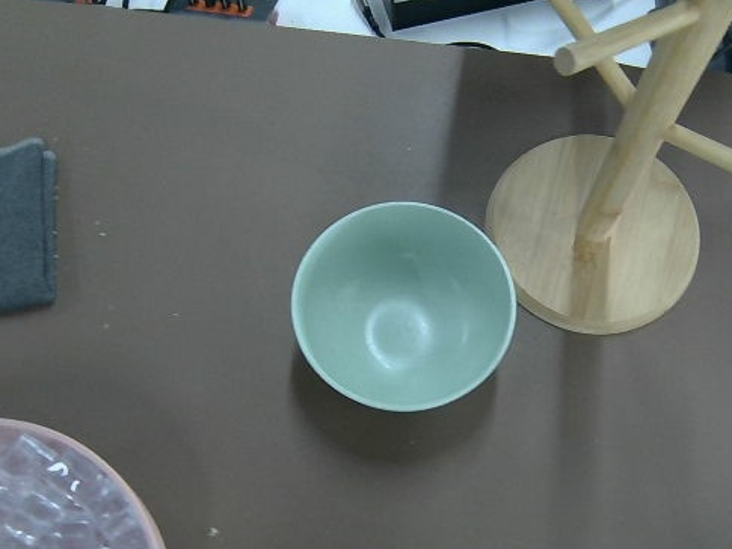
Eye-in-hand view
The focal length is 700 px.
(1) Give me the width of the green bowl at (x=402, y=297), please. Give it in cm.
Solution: Close to 13.3 centimetres.
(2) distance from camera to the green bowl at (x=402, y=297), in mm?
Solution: Estimated at 468 millimetres.
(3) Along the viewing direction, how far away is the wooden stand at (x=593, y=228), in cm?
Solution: About 46.2 centimetres from the camera.
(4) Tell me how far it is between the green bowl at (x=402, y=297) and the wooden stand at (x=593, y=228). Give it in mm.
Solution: Around 135 millimetres, point to point.
